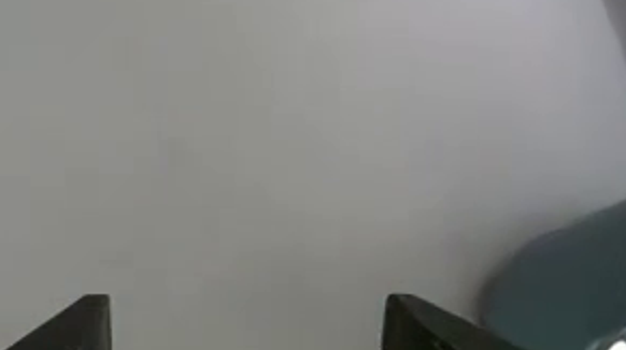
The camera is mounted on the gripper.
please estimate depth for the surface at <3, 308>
6.8 in.
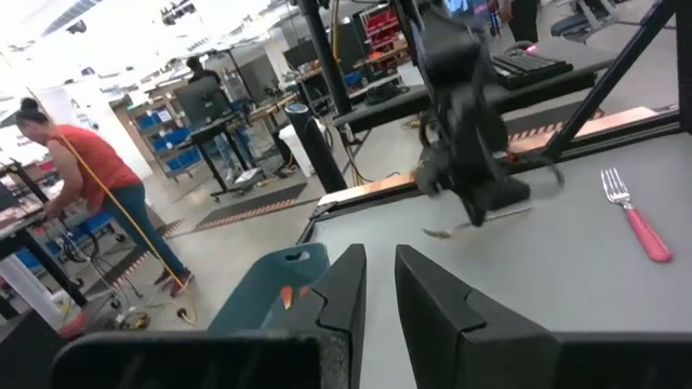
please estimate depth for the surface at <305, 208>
131.4 in.
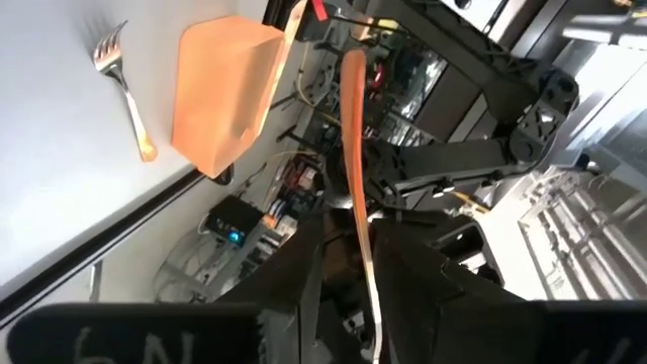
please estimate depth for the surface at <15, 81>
8.3 in.
